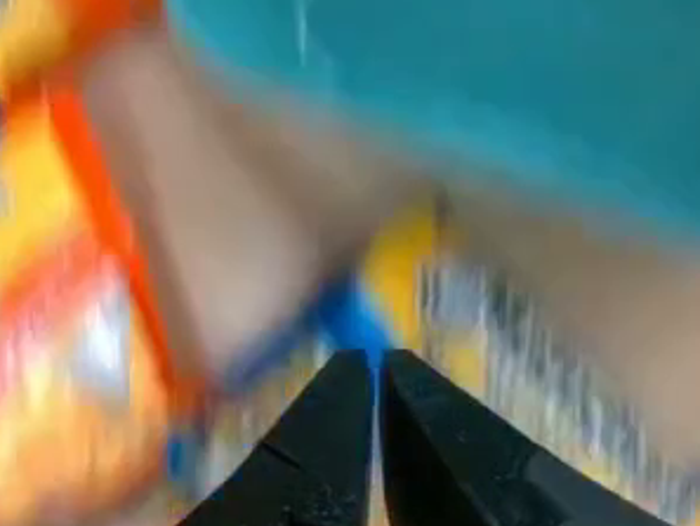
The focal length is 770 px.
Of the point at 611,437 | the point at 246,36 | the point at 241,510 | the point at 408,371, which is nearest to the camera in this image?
the point at 241,510

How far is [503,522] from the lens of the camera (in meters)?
0.06

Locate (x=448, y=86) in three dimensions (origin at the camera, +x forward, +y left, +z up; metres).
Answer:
(0.237, -0.030, 0.054)

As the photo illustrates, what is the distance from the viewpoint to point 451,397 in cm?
8.9

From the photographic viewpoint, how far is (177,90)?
0.25 m

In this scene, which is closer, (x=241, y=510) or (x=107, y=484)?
(x=241, y=510)

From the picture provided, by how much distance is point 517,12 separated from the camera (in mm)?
233

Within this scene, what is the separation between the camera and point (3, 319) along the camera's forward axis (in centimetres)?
21.6

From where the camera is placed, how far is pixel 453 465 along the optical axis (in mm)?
72

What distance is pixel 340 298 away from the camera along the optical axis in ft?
0.73

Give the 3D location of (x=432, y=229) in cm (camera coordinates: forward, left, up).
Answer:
(21.9, -2.3, 0.9)

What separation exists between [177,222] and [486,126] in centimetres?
10.3

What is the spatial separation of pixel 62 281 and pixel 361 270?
0.288 ft

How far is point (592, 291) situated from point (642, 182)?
3.5 cm

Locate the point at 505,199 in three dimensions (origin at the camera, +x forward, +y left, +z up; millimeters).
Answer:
(240, -48, 20)

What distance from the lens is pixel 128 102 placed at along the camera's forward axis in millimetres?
250

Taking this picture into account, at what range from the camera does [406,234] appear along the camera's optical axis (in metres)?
0.22

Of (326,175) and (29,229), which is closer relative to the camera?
(29,229)

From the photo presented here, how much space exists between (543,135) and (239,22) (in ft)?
0.33

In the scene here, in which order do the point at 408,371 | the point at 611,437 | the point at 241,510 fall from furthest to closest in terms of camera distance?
the point at 611,437, the point at 408,371, the point at 241,510

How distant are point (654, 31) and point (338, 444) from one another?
0.651 feet

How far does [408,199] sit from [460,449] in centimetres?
17.2

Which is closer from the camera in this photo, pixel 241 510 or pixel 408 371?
pixel 241 510
